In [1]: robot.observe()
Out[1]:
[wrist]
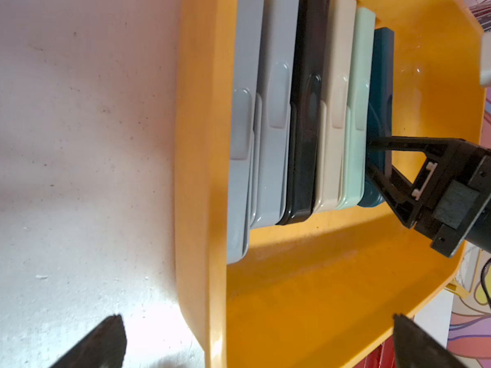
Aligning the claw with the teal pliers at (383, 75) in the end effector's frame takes 110 mm right and 54 mm up.
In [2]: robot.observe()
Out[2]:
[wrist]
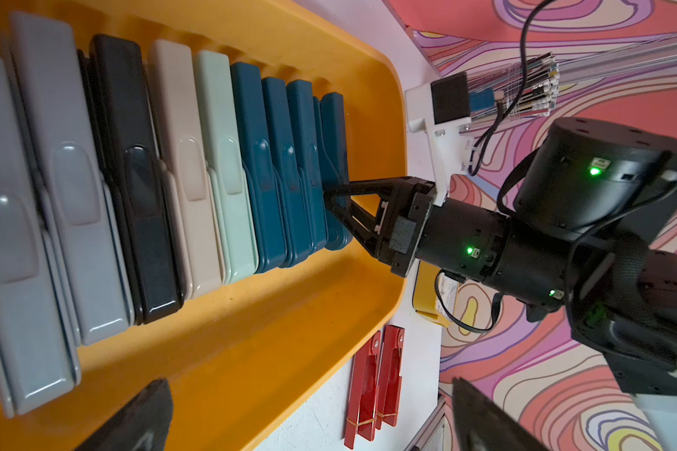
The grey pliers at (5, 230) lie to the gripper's left.
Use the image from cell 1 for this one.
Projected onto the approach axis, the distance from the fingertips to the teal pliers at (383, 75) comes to 182 mm.
